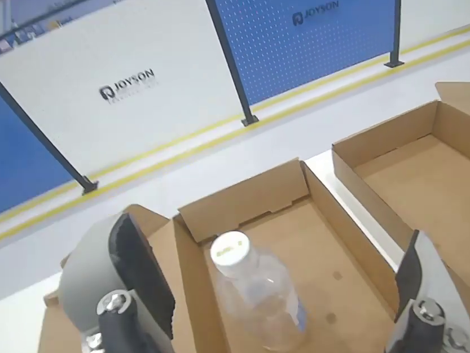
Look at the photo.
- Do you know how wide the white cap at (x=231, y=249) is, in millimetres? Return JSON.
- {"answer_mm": 30}
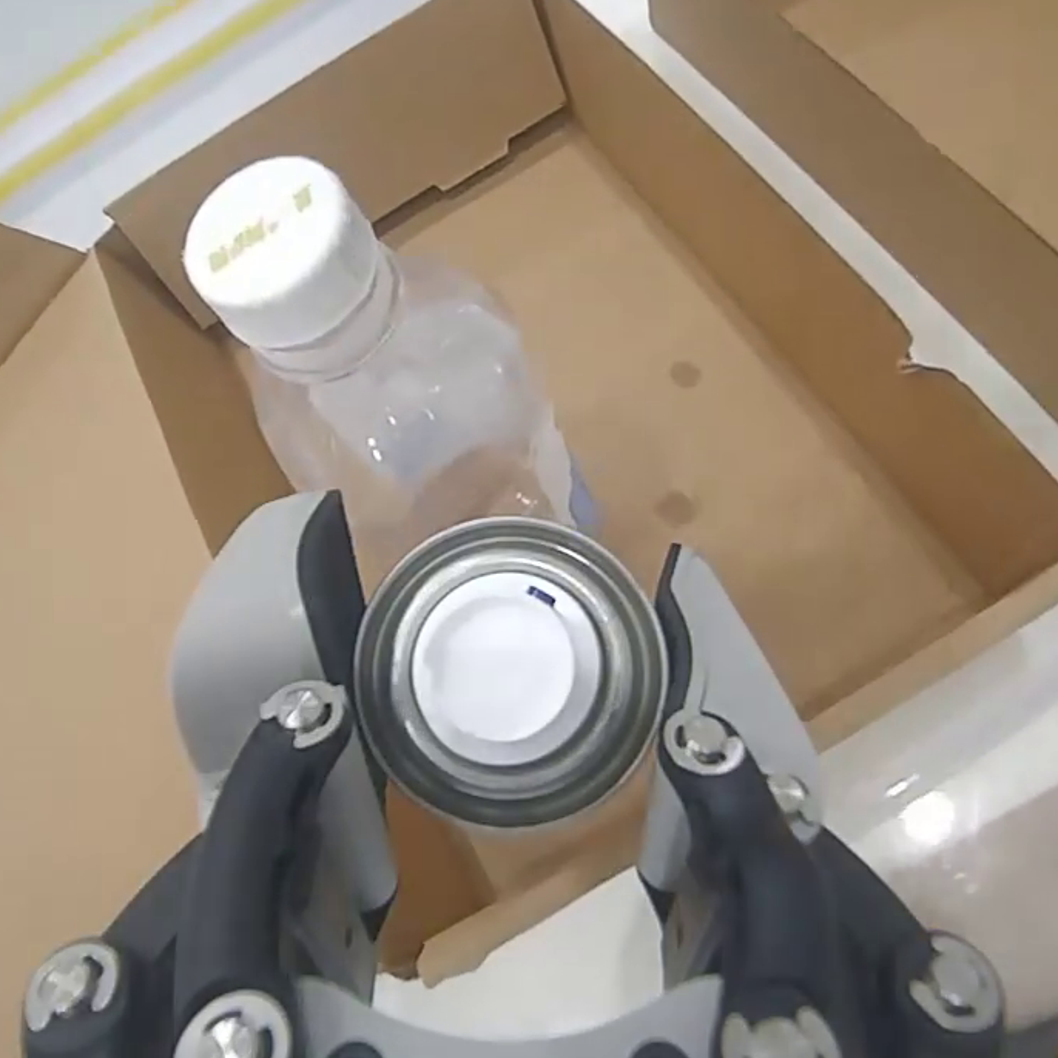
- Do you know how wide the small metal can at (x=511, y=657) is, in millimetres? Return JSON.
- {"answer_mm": 45}
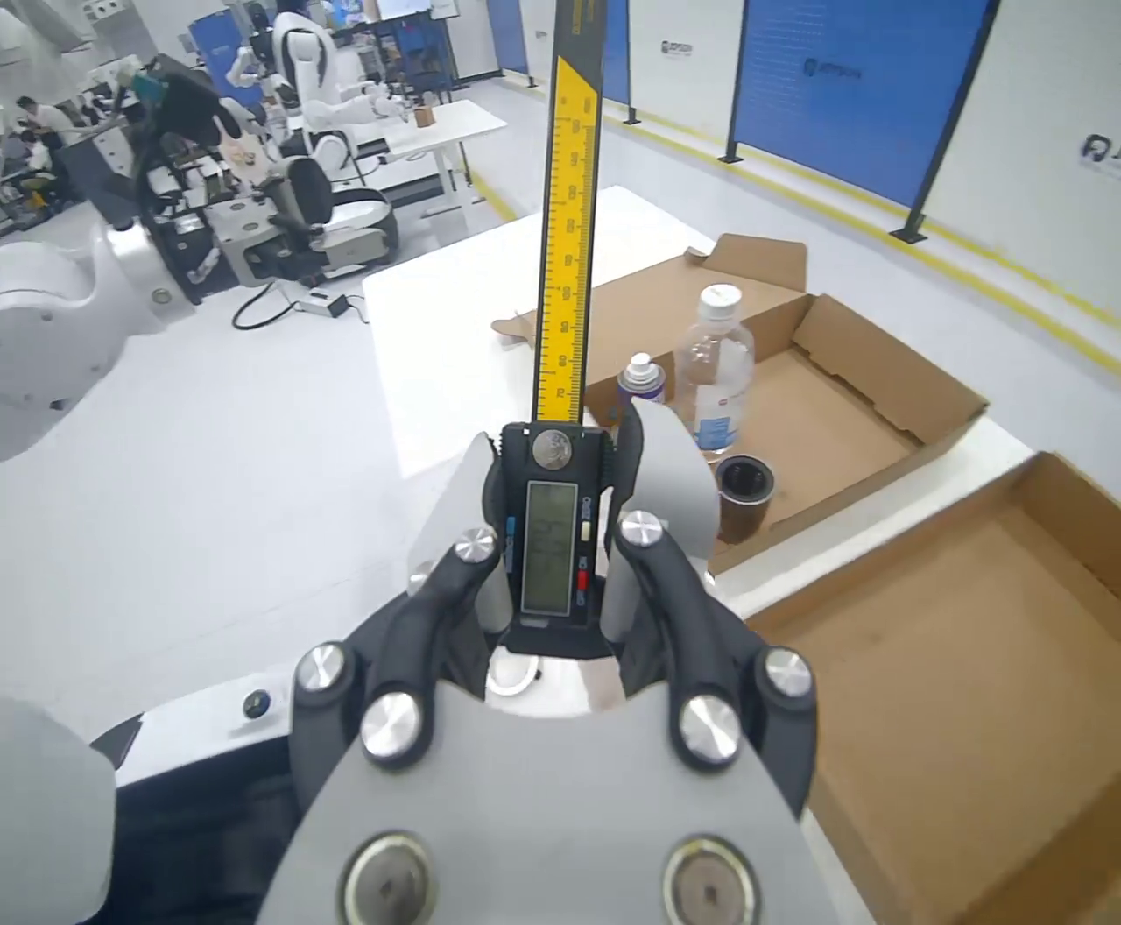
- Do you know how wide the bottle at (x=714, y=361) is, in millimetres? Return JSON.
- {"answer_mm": 63}
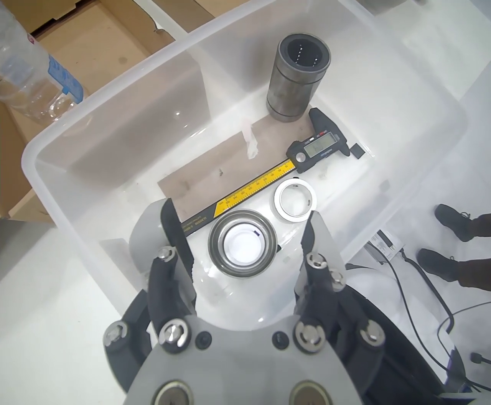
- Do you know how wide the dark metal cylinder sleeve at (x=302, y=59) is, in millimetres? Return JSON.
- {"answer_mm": 48}
